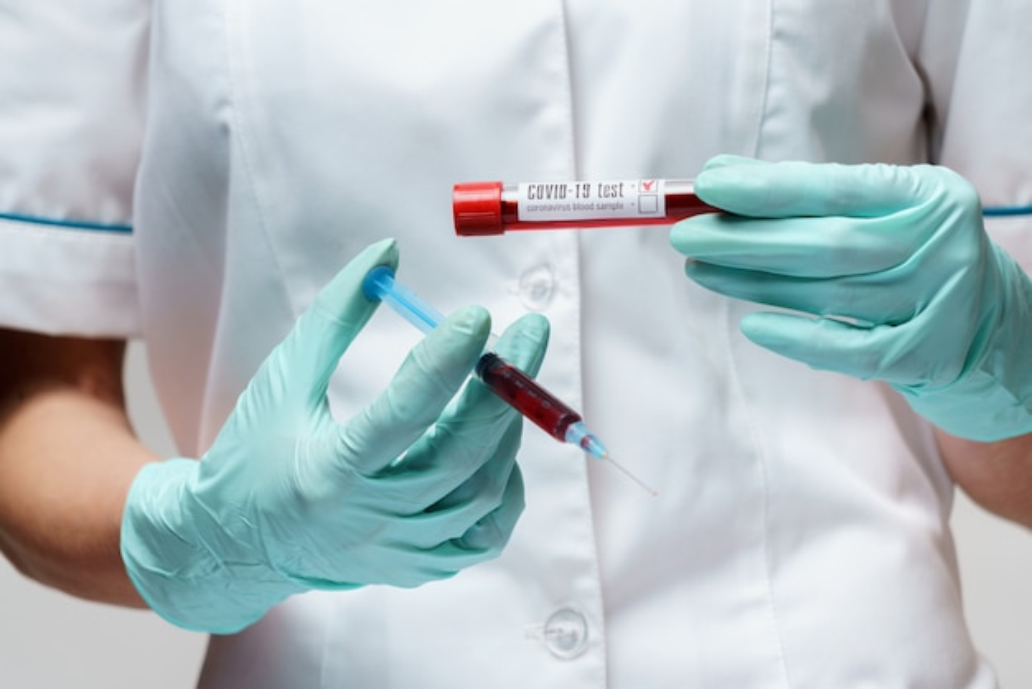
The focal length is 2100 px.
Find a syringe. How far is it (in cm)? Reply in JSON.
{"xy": [498, 374], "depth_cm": 67.9}
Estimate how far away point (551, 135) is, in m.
0.751
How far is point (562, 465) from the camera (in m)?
0.759
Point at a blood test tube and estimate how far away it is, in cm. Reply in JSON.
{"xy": [571, 203], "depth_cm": 67.5}
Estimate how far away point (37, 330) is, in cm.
82.1
